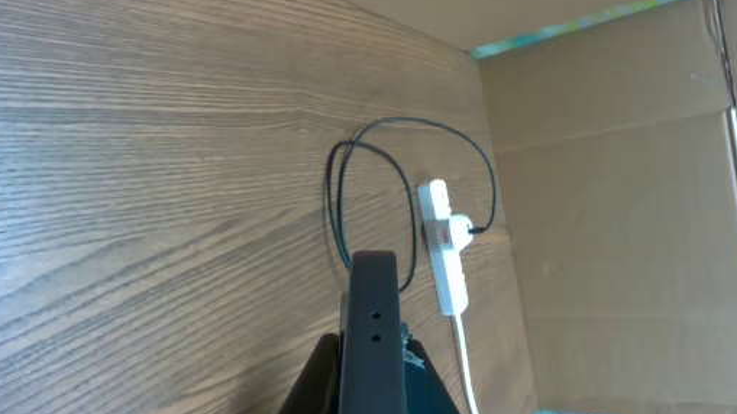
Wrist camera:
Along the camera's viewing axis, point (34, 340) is 0.282 m out.
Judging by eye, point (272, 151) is 0.469 m from the camera.
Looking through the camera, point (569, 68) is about 0.947 m away.
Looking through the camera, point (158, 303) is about 0.349 m away.
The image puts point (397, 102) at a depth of 0.702 m.
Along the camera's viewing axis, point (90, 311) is 0.309 m out.
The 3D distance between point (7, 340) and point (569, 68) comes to 0.984 m.
